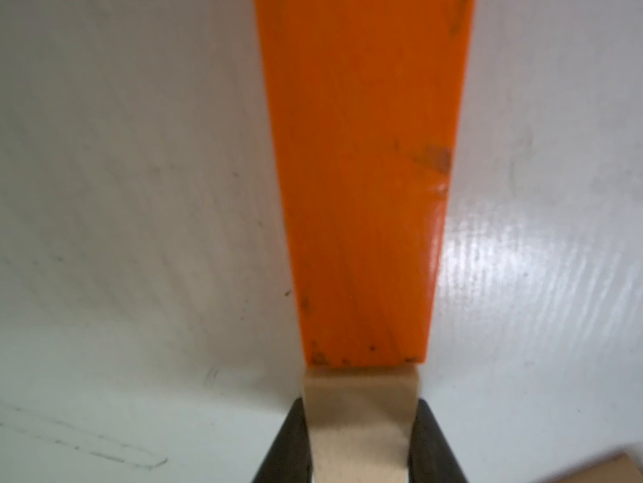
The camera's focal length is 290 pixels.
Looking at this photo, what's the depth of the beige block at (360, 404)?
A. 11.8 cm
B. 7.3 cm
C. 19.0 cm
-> B. 7.3 cm
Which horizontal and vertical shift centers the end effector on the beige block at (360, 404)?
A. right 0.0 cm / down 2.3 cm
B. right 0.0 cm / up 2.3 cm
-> B. right 0.0 cm / up 2.3 cm
